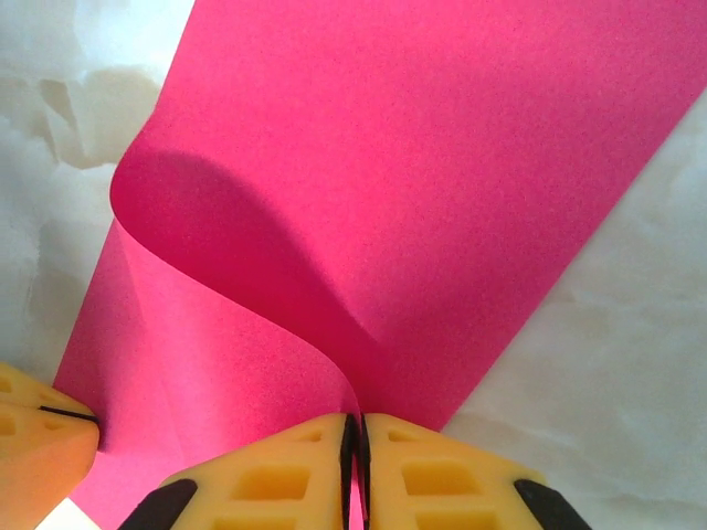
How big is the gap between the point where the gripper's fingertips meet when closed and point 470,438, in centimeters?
2.4

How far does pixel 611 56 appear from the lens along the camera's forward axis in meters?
0.074

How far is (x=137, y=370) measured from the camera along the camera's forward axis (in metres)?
0.118

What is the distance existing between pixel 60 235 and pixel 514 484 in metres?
0.125

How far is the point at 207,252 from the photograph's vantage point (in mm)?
105

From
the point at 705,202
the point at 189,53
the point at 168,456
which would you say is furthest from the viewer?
the point at 168,456

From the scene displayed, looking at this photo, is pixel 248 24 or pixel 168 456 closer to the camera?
pixel 248 24

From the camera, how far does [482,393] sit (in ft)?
0.297

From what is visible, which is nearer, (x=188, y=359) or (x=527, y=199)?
(x=527, y=199)

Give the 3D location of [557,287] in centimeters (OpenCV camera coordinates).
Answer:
(3.9, 0.3, 8.3)

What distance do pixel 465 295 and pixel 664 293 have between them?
3.5cm

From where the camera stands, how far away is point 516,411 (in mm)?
89

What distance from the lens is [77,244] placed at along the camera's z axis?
0.385ft

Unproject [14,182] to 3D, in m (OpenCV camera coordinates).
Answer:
(-0.095, -0.024, 0.121)

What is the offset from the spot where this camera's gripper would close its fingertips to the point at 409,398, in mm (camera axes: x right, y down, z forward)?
(12, -7, 2)

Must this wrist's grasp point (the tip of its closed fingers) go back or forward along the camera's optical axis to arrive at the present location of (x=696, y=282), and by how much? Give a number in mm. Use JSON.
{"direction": "back", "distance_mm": 17}

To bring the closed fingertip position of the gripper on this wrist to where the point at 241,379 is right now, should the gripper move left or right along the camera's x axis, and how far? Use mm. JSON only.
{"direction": "left", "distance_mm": 29}

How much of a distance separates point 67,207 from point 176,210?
35mm

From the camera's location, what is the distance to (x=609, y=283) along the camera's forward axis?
0.263 feet

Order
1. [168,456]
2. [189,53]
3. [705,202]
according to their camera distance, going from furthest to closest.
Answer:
[168,456], [189,53], [705,202]

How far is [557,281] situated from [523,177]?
21 millimetres

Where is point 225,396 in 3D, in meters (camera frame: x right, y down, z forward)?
(-0.033, 0.032, 0.110)

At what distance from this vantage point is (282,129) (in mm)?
95

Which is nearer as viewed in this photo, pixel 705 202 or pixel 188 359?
pixel 705 202

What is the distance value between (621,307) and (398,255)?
0.043 m

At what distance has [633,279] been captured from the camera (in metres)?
0.079

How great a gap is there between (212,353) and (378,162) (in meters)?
0.063
